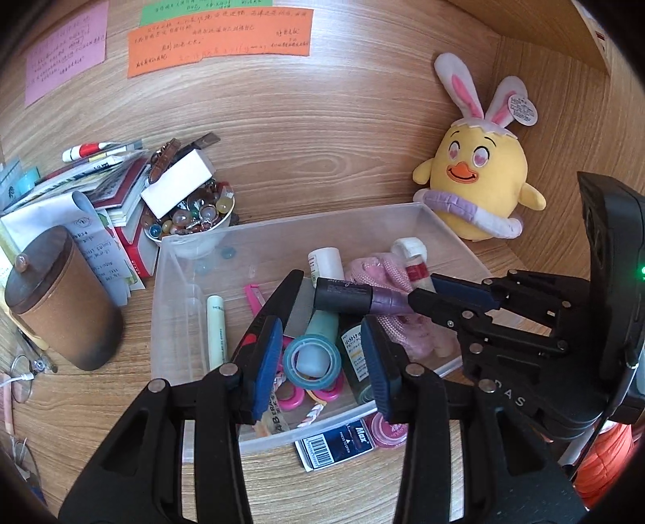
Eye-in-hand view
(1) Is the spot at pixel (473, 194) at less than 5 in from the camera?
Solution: no
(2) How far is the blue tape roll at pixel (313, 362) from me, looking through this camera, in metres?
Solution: Estimated at 0.158 m.
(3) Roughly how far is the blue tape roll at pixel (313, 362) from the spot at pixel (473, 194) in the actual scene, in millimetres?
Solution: Estimated: 270 mm.
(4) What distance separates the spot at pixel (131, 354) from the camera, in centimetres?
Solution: 16.8 cm.
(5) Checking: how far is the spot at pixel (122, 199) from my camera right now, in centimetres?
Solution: Somewhere near 15.5 cm.
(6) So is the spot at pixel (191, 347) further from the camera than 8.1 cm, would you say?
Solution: yes
